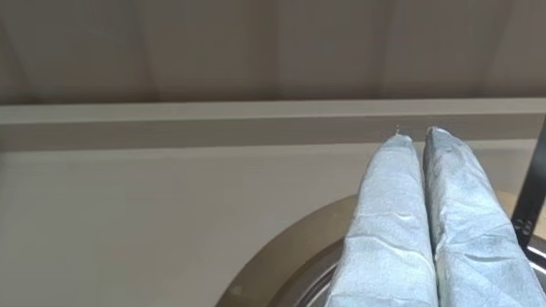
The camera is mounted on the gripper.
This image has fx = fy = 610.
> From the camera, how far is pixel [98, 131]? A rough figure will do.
~423mm
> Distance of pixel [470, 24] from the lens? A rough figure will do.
~385mm
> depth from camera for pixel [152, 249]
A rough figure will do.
~385mm
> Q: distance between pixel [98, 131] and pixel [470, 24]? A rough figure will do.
~253mm
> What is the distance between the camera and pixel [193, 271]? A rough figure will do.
~374mm
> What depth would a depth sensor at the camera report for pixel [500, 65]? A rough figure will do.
~409mm
